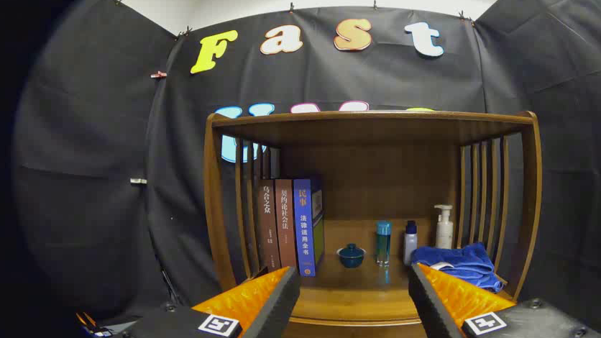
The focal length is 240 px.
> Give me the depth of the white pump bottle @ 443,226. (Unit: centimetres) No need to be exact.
50 centimetres or so.
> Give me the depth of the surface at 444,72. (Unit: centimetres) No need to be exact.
79 centimetres or so.
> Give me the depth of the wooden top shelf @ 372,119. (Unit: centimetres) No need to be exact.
34 centimetres or so.
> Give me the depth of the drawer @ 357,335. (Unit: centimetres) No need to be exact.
30 centimetres or so.
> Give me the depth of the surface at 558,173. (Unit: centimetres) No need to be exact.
47 centimetres or so.
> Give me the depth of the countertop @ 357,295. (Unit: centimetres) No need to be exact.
39 centimetres or so.
